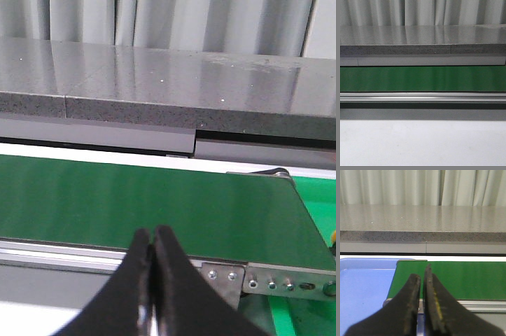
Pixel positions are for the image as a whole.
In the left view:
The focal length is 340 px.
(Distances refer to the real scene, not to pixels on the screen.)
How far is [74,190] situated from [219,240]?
0.510 feet

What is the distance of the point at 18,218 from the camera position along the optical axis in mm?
305

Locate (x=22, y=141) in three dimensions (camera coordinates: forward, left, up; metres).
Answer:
(0.606, 0.261, 0.047)

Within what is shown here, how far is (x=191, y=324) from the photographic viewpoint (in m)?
0.06

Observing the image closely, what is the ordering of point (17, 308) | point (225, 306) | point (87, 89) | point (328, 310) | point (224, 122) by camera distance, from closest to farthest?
point (225, 306) < point (17, 308) < point (328, 310) < point (224, 122) < point (87, 89)

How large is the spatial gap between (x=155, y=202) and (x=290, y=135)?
317 mm

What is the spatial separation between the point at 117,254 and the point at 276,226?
0.15 metres

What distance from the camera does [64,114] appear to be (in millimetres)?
567

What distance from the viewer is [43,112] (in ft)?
1.86

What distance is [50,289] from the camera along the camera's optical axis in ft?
1.08

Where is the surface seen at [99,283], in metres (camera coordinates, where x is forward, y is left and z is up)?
(0.339, 0.068, -0.113)

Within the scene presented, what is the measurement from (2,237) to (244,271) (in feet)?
0.65

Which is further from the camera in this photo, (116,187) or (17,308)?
(116,187)

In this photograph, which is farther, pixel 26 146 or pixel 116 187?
pixel 26 146

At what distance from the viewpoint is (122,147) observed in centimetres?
60.8

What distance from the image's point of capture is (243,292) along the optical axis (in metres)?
0.29

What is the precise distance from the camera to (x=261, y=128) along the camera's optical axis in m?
0.56

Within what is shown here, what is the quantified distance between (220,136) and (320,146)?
0.547 ft

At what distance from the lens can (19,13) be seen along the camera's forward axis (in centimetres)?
110.0

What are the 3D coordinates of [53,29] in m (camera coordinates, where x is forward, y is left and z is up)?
(1.099, 0.371, 0.451)

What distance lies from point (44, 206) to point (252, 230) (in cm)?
19.4

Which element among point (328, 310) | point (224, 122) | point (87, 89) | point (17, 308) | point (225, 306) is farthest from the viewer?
point (87, 89)

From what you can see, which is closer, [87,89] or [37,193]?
[37,193]
